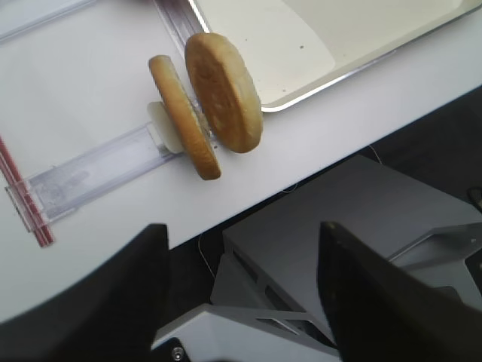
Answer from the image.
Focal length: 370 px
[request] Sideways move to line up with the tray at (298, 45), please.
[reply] That's 5.1cm to the right.
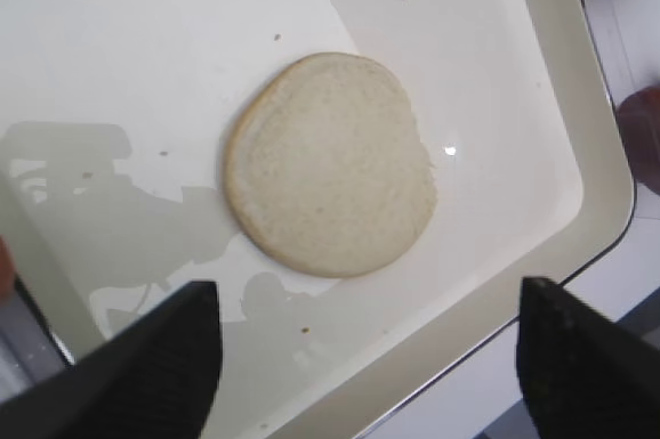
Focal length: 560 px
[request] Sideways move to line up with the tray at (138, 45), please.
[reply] That's 8.0cm to the left.
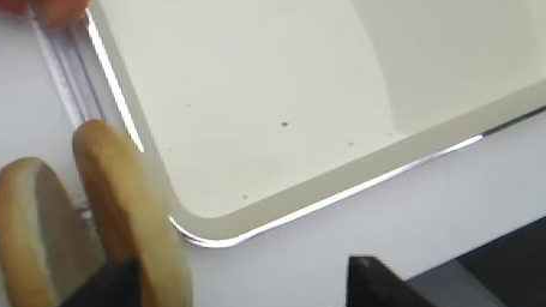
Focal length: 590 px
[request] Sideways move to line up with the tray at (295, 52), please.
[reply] That's 2.9cm to the right.
